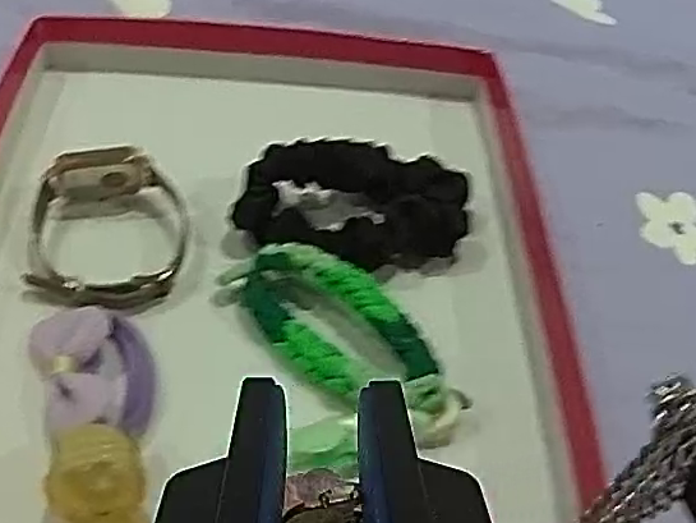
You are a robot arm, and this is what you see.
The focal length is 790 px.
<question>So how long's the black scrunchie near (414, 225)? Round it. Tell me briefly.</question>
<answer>The longest measurement of the black scrunchie near (414, 225) is around 8 cm.</answer>
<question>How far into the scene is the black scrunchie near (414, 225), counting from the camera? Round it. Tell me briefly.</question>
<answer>From the lens, the black scrunchie near (414, 225) is about 28 cm away.</answer>
